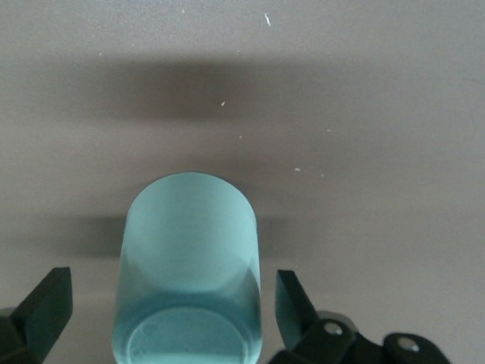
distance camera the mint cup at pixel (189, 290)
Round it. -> 0.12 m
